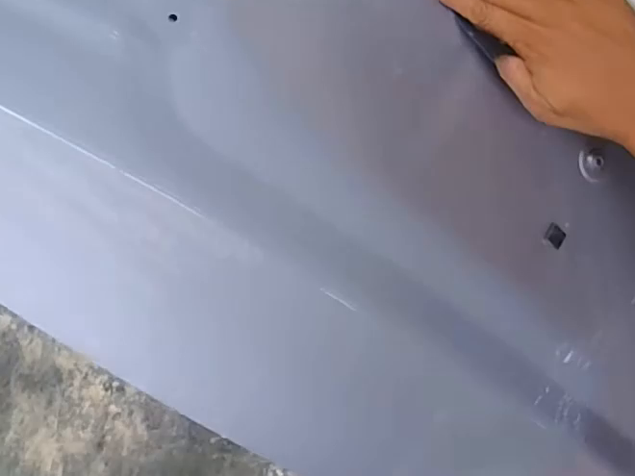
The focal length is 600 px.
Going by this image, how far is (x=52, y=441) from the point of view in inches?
52.82

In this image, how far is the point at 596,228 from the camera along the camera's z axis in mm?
440

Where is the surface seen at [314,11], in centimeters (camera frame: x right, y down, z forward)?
(0.3, -15.4, 38.4)

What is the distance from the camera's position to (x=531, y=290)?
0.424 m

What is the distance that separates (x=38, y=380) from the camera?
1392 millimetres

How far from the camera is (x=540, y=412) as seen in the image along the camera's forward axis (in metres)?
0.439

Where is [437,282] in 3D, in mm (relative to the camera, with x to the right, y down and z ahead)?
(83, 29, 407)

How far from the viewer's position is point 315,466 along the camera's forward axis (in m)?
0.440

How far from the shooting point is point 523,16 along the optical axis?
34.5cm

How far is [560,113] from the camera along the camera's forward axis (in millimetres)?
351

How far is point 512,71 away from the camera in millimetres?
365
